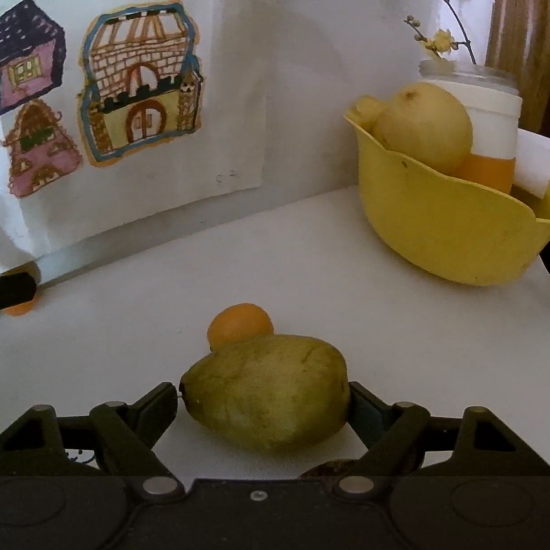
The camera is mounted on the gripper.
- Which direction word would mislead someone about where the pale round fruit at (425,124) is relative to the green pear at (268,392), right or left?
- Left
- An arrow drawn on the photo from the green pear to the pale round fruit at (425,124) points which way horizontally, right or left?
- Right
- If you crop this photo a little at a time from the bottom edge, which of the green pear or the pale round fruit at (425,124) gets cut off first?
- The green pear
